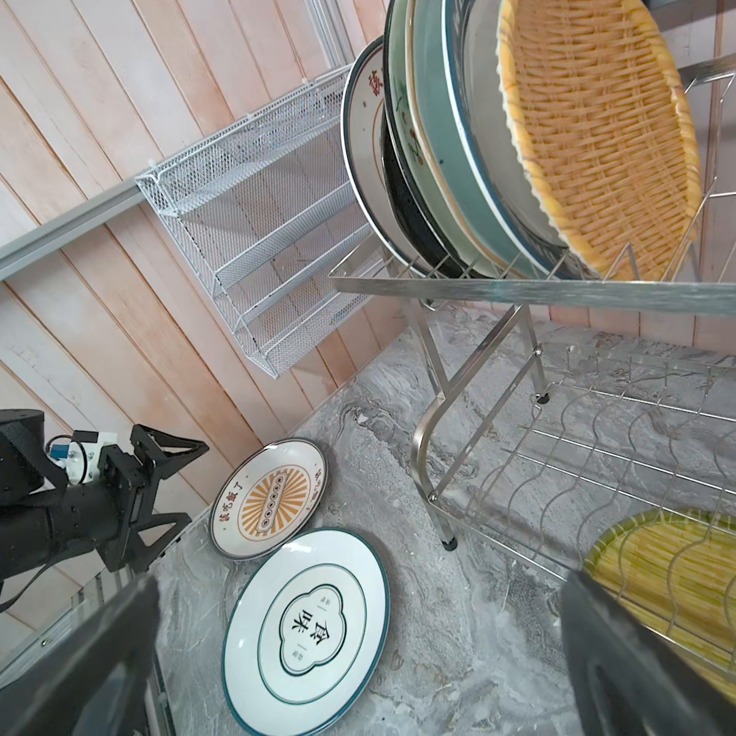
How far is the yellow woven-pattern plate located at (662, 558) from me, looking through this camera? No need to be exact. Seen from the camera, the yellow woven-pattern plate located at (662, 558) lies at a depth of 36cm.
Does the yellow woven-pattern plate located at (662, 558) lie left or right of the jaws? To center on the yellow woven-pattern plate located at (662, 558), the arm must translate right.
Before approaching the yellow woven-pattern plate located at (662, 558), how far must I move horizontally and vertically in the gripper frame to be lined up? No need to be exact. The alignment correction needed for the yellow woven-pattern plate located at (662, 558) in the gripper frame is 27cm to the right and 22cm down.
